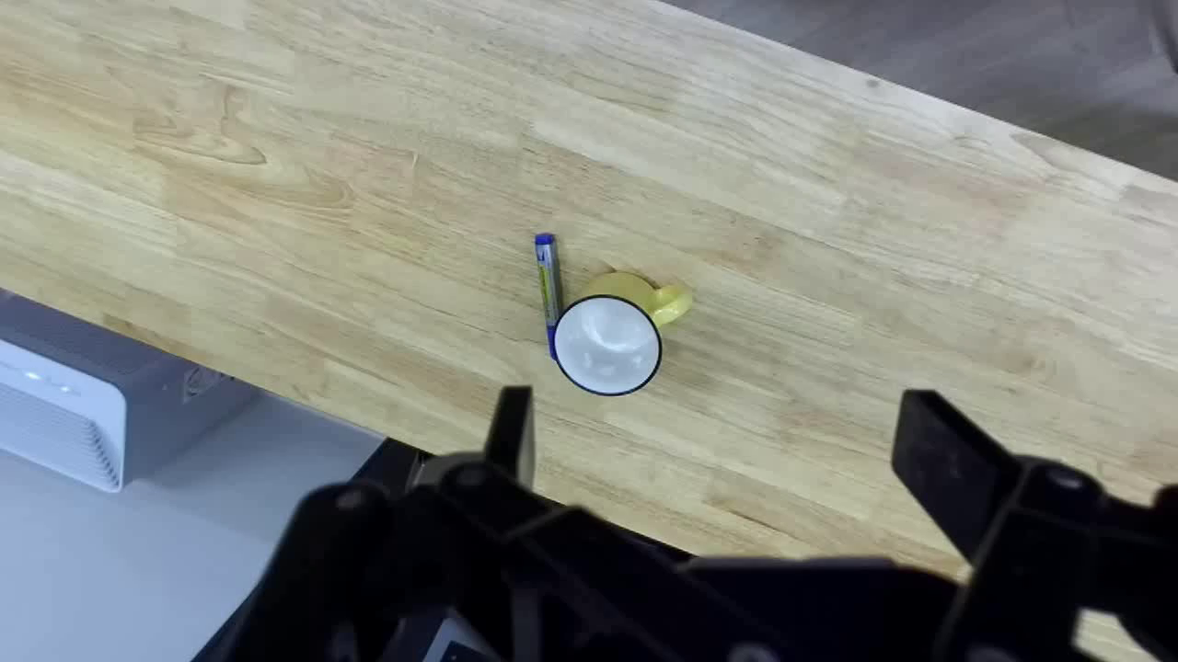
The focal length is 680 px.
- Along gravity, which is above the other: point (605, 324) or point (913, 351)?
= point (605, 324)
